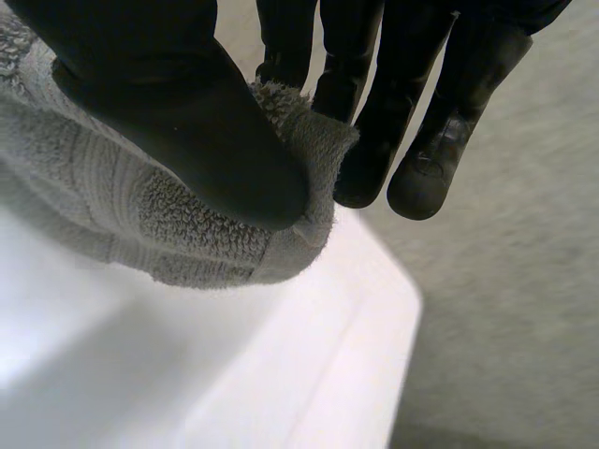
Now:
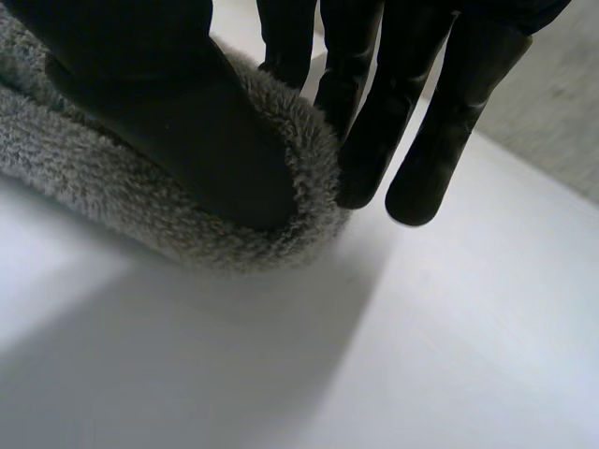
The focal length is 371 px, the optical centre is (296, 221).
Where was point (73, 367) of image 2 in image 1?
out of view
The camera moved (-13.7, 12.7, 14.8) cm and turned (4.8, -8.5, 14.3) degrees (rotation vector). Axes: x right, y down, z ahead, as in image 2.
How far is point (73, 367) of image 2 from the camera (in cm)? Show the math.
Same point in image 1: out of view, so can't triangulate
Depth by eye ≈ 13.5 cm
